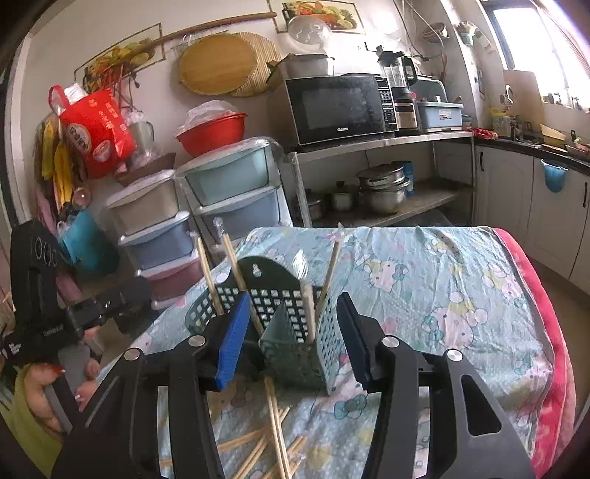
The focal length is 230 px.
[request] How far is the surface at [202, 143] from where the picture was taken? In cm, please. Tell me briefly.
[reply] Measured from the camera, the surface at [202, 143] is 70 centimetres away.
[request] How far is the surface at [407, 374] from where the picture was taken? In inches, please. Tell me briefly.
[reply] Along the camera's viewing axis, the surface at [407, 374] is 2 inches out.
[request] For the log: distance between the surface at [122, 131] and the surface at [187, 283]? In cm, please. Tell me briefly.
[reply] The surface at [122, 131] and the surface at [187, 283] sit about 73 centimetres from each other.
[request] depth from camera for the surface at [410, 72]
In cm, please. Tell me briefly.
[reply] In camera coordinates, the surface at [410, 72] has a depth of 74 centimetres.
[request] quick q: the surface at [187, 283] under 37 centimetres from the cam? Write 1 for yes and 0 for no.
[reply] 0
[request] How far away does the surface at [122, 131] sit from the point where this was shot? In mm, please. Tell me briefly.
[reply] Along the camera's viewing axis, the surface at [122, 131] is 684 millimetres out.
